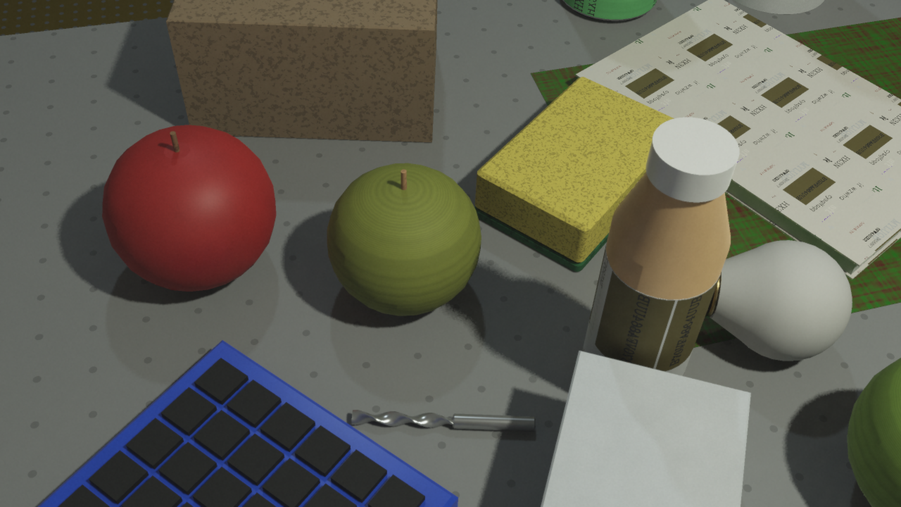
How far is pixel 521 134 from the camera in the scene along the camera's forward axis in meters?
0.500

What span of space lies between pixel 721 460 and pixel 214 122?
0.327m

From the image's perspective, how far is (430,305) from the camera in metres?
0.434

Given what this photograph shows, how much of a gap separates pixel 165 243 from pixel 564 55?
293 millimetres

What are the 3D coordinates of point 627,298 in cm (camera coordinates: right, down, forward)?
(6.8, 1.7, 37.0)

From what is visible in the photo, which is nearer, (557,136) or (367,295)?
(367,295)

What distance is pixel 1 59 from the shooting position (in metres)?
0.581

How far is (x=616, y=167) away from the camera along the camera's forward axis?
0.485 m

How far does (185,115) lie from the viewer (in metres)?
0.552

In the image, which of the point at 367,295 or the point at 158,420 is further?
the point at 367,295

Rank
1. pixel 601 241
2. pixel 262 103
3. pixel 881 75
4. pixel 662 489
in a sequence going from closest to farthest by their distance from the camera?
pixel 662 489 < pixel 601 241 < pixel 262 103 < pixel 881 75

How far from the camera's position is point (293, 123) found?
533mm

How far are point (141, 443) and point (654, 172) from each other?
9.04 inches

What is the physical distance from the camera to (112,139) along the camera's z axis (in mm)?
536

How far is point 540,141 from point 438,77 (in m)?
0.112

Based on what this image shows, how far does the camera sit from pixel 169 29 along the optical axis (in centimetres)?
48.8

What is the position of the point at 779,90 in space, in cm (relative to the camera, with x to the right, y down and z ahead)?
(19.3, -9.6, 56.5)

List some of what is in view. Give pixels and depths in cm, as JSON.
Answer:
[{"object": "box", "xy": [307, 67], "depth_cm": 50.4}]
